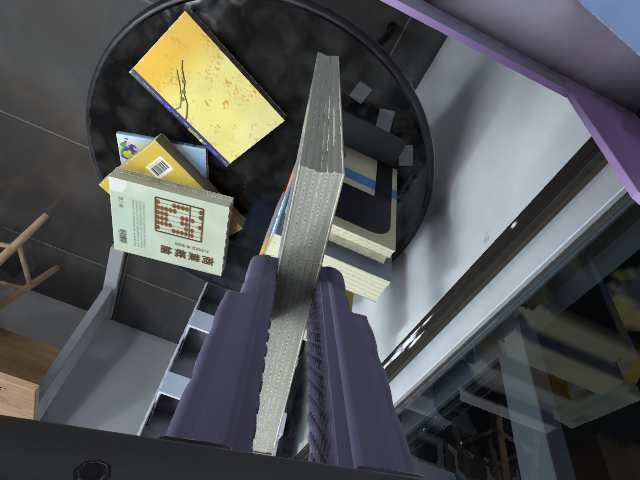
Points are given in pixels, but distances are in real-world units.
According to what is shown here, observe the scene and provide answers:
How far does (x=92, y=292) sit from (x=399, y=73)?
6.634 ft

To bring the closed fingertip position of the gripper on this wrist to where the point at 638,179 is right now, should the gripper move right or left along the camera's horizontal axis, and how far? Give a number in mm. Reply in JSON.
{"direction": "right", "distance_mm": 191}

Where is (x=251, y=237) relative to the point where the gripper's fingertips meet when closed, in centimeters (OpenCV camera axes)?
(-13.1, -2.5, 78.9)

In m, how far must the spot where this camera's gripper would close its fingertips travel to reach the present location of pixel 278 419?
0.07

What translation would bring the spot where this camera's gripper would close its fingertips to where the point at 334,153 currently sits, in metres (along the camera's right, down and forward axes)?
(0.017, -0.052, -0.028)

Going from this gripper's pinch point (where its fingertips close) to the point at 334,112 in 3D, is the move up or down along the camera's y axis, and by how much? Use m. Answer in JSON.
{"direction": "up", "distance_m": 0.080}

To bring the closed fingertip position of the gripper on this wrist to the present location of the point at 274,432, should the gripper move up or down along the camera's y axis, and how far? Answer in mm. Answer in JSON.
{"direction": "down", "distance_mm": 73}

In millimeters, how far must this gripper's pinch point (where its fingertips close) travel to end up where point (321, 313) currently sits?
49

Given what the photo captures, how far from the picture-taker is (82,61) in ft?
5.09

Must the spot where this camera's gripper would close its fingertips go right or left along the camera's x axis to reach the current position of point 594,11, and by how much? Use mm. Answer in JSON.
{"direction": "right", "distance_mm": 192}

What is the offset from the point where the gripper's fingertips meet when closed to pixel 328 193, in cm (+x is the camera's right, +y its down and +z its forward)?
(1.5, -3.6, -4.0)

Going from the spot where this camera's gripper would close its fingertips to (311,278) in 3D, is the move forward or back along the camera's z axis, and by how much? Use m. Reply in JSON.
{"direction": "back", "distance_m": 0.021}

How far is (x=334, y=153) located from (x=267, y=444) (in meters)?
0.15

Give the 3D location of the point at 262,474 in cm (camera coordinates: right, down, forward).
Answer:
(-0.8, 3.4, 7.0)

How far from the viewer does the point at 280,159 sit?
86.8cm

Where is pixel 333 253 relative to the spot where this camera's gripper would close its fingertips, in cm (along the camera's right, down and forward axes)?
(3.1, -0.1, 47.4)

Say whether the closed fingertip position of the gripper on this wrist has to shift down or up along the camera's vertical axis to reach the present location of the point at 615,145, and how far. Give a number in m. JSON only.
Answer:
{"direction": "up", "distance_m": 0.080}

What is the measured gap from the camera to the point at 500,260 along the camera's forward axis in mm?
621

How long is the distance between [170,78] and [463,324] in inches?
23.33

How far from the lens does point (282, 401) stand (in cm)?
22.1
